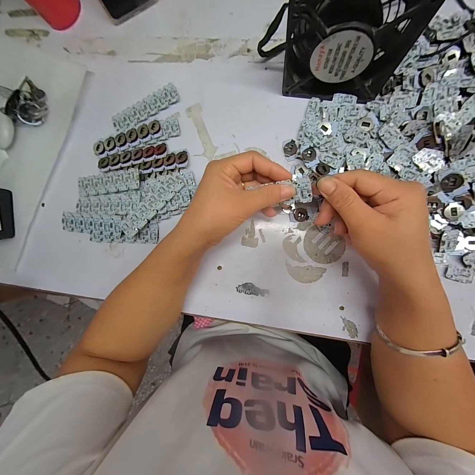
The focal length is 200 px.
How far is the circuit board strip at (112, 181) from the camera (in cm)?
30.0
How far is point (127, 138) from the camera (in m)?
0.295
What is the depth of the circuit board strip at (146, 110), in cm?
30.2
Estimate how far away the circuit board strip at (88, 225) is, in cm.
30.0
